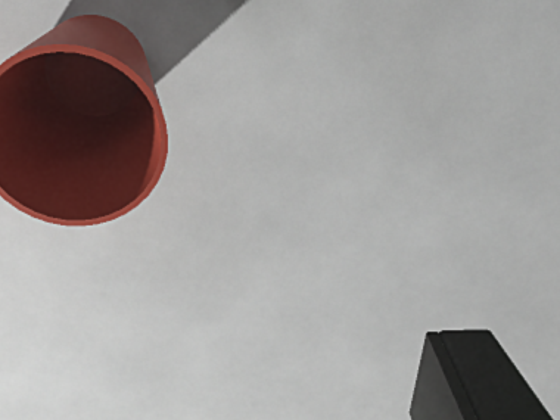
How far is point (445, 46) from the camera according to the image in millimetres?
391

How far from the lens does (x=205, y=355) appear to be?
0.474 m

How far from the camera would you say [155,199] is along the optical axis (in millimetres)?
413

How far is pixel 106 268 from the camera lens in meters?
0.432

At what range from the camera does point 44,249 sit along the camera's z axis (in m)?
0.420

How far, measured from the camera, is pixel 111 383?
1.564ft

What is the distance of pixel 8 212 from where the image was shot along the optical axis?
0.405 m

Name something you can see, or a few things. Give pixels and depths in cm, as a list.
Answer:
- cup (72, 124): 36.6 cm
